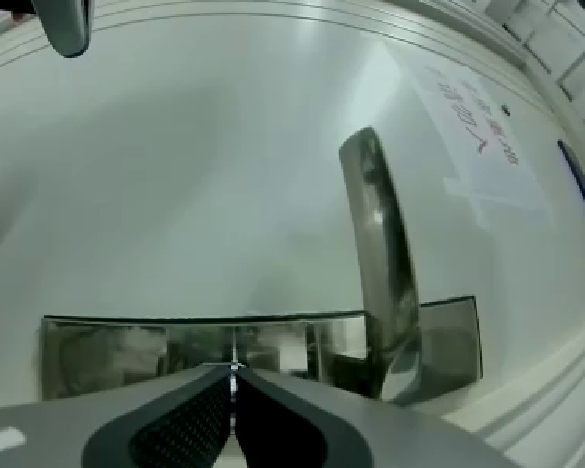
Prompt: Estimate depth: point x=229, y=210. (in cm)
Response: about 16.5cm

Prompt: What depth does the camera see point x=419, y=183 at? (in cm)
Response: about 21.9cm

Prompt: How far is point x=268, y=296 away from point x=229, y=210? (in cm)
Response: about 6.7cm

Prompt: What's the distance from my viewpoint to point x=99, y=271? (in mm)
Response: about 125mm

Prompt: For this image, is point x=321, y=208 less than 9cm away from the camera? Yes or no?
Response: no

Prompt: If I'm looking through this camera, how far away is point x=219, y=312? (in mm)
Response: about 137mm

